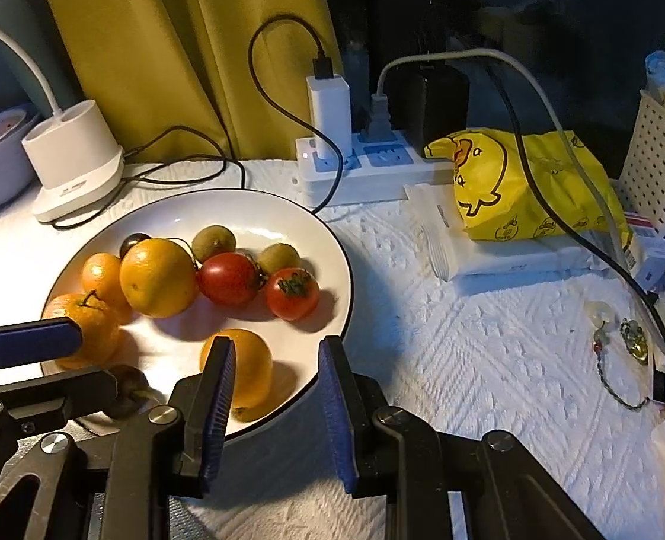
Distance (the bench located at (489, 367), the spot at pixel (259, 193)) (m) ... 0.176
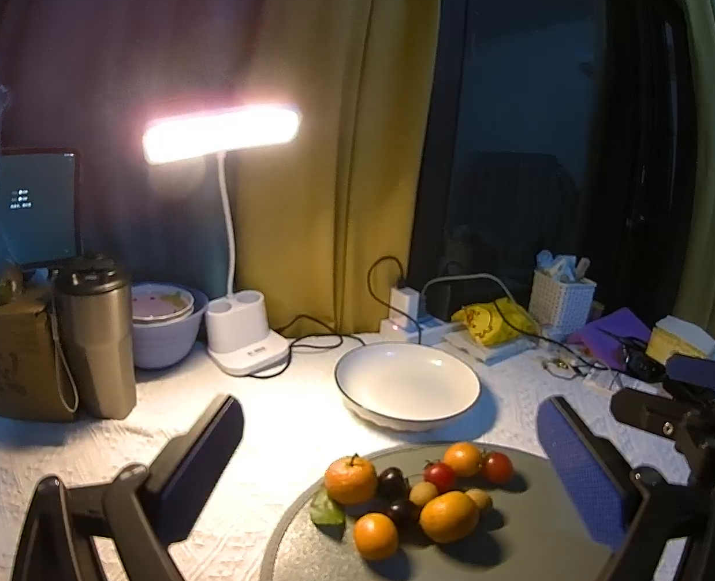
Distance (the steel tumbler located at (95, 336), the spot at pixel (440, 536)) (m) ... 0.343
